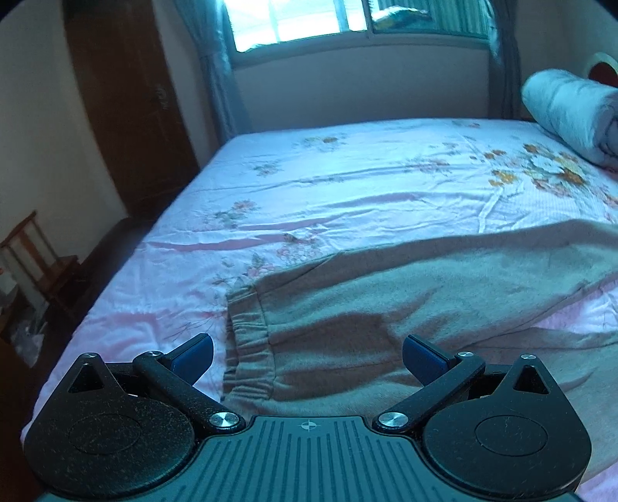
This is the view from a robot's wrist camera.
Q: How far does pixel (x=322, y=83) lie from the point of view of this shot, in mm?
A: 1403 mm from the camera.
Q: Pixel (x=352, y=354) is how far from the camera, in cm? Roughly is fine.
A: Maybe 32 cm.
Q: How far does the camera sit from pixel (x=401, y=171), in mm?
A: Maybe 681 mm.
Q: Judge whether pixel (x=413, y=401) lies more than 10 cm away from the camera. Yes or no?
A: no
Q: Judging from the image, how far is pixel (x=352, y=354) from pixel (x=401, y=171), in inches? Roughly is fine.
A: Estimated: 21 in.
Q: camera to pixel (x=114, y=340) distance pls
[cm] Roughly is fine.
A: The camera is 40 cm from pixel (x=114, y=340).
